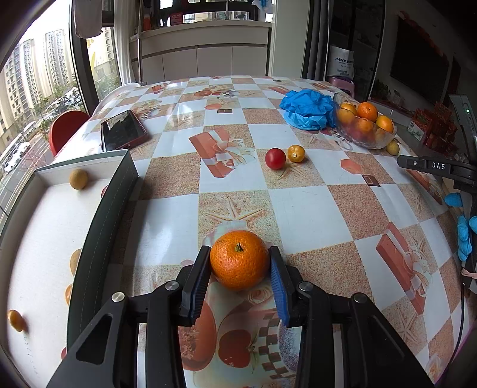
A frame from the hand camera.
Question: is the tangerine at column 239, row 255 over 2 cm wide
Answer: Yes.

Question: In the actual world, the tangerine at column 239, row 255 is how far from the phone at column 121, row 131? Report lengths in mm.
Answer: 276 mm.

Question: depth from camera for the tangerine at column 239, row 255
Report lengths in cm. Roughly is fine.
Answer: 10 cm.

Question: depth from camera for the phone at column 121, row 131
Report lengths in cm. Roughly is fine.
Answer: 24 cm.

